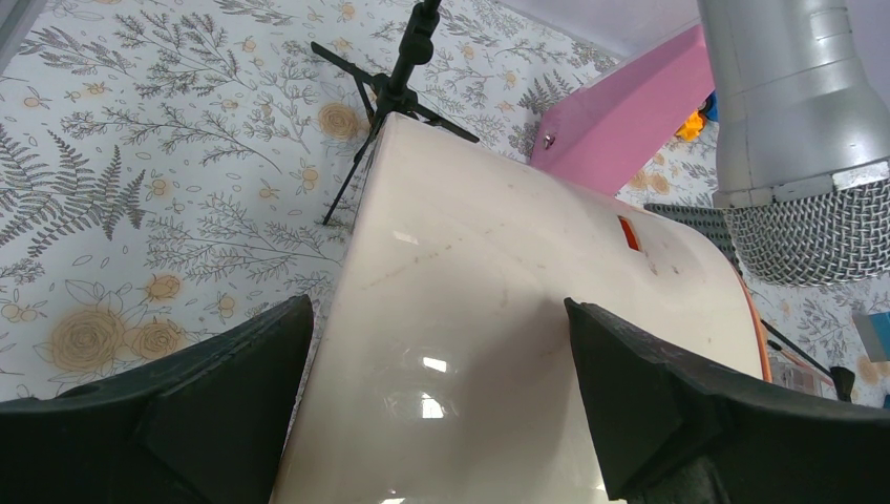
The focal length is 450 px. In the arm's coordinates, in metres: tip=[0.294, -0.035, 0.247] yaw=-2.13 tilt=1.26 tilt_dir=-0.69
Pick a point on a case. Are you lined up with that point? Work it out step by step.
Case: at (505, 242)
Going straight down, the gripper lands at: (440, 313)
Offset right in the picture ≈ 0.018 m
Offset up in the picture ≈ 0.022 m
Picture right, in the arm's axes = (cos(yaw), sin(yaw)) = (cos(-2.13), sin(-2.13)) = (-0.531, -0.848)
Picture up, in the arm's axes = (-sin(yaw), cos(yaw)) = (0.848, -0.531)
Move = offset right × picture right + offset up × picture up = 0.018 × (-0.531, -0.848) + 0.022 × (0.848, -0.531) = (0.009, -0.027) m
Goal = tip + move = (0.294, -0.035) + (0.009, -0.027) = (0.303, -0.062) m
Length of the move = √(0.009² + (-0.027)²) = 0.028 m
Lined up (within 0.02 m)? 0.028 ≥ 0.02, so no
